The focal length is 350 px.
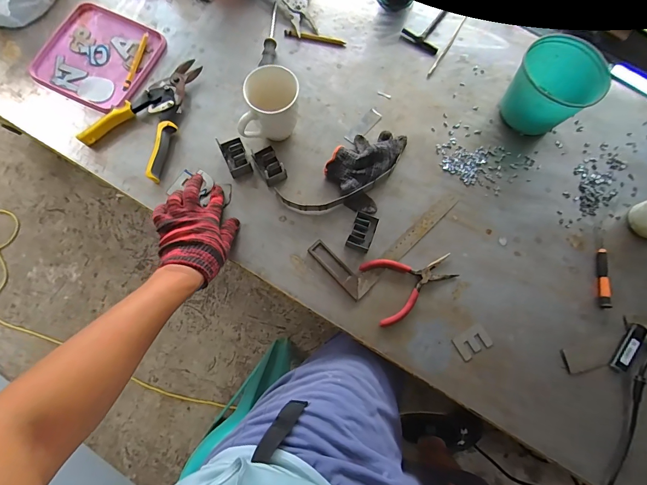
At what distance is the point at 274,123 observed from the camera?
1.889 feet

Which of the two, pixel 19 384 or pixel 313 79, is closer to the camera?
pixel 19 384

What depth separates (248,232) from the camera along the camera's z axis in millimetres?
584

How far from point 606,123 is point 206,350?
49.64 inches

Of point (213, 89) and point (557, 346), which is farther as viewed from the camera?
point (213, 89)

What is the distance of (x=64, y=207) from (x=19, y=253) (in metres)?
0.227

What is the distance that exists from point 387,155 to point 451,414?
0.950 meters

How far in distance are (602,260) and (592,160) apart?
18.5cm

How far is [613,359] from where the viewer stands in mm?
540

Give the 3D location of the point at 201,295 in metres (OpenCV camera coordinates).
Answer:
(-0.451, 0.197, 1.293)

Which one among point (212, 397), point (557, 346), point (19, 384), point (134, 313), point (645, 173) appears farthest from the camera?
point (212, 397)

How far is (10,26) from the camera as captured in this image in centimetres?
66.0

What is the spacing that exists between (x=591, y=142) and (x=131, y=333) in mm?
786

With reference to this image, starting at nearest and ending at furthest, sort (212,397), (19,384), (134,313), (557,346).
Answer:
(19,384), (134,313), (557,346), (212,397)

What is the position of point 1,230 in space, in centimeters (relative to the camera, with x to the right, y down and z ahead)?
(-122.8, -4.7, 133.9)

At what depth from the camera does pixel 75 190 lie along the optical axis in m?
1.388

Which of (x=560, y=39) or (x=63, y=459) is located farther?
(x=560, y=39)

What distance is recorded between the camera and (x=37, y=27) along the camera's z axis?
0.673m

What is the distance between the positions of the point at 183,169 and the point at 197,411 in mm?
952

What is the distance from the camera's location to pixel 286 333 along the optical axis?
1277 millimetres

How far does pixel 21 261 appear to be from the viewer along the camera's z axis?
1.317 m

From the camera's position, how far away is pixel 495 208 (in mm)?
598

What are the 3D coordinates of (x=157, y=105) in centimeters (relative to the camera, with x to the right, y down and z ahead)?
(-28.9, -23.8, 61.0)
